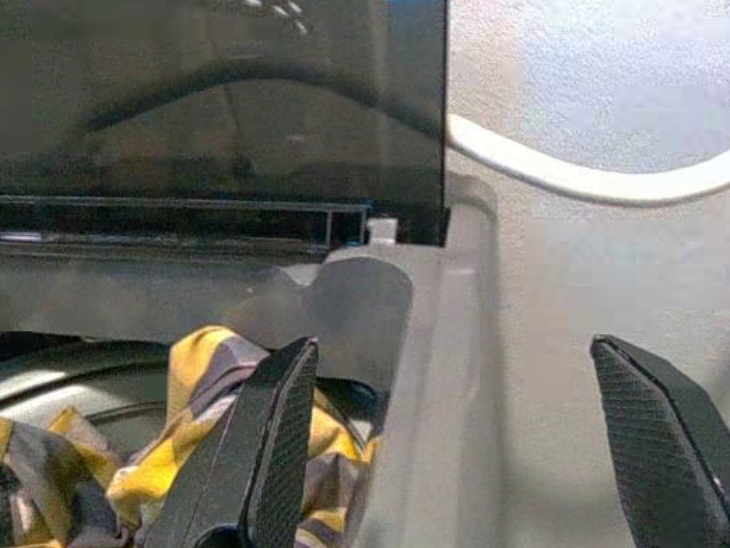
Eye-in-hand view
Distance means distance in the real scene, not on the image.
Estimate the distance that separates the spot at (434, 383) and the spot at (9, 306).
34.8 centimetres
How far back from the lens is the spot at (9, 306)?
41.6 centimetres
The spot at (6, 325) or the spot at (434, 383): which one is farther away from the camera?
the spot at (6, 325)
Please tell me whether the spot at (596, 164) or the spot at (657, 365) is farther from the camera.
the spot at (596, 164)
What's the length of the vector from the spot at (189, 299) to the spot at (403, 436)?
23.0 centimetres
